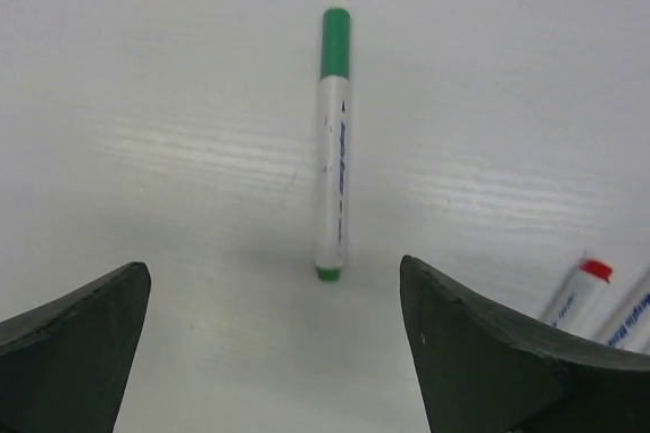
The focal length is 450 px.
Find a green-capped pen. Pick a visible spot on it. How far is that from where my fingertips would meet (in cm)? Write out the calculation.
Where the fingertips would meet: pixel (272, 270), depth ≈ 14.9 cm
Green-capped pen: pixel (332, 175), depth ≈ 21.1 cm
Ahead = object depth − fingertip depth = 21.1 − 14.9 = 6.2 cm
Right of the fingertips ≈ 2.6 cm
Down from the fingertips ≈ -3.6 cm
Straight-line distance = √(ahead² + right² + down²) = √(6.2² + 2.6² + (-3.6)²) = 7.6 cm
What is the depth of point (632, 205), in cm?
19.9
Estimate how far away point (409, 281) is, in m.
0.138
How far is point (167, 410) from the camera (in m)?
0.233
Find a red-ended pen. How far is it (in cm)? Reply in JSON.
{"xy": [576, 288], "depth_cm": 20.1}
